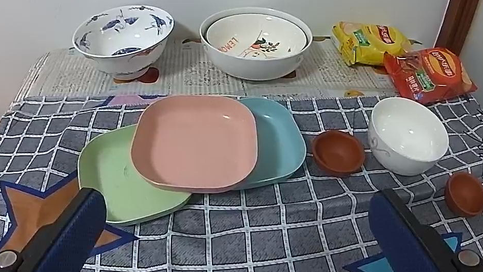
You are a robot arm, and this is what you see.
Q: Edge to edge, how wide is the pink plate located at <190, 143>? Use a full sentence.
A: Measured across, the pink plate located at <190, 143> comes to 14.4 cm.
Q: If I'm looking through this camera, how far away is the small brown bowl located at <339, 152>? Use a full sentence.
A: In camera coordinates, the small brown bowl located at <339, 152> has a depth of 40.9 cm.
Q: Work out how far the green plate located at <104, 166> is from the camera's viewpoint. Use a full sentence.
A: The green plate located at <104, 166> sits 37.9 cm from the camera.
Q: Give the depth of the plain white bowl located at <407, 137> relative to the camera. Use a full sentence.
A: Measured from the camera, the plain white bowl located at <407, 137> is 41.8 cm away.
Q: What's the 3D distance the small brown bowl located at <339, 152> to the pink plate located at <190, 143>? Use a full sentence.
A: Taking depth into account, the small brown bowl located at <339, 152> and the pink plate located at <190, 143> are 19.7 cm apart.
